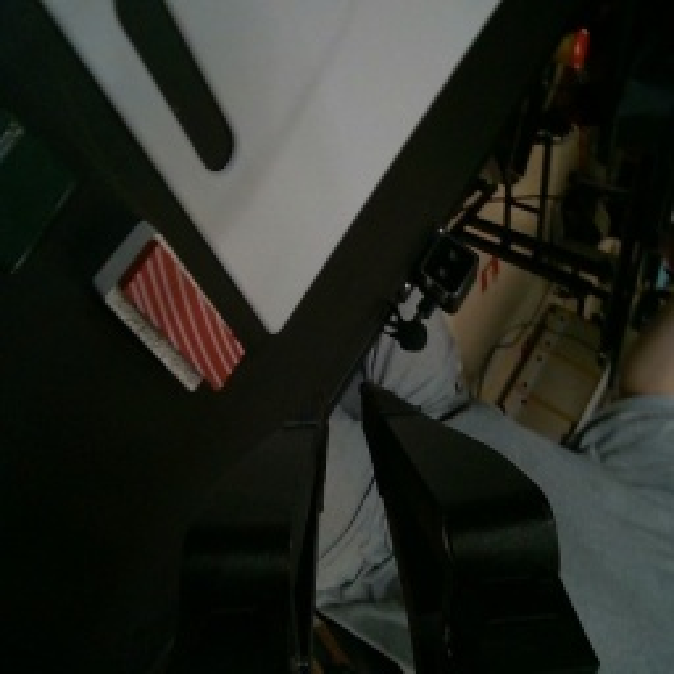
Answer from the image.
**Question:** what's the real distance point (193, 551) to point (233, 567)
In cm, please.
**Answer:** 0.7cm

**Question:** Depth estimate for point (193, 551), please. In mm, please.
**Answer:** 70mm

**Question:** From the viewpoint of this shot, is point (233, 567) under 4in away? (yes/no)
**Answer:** yes

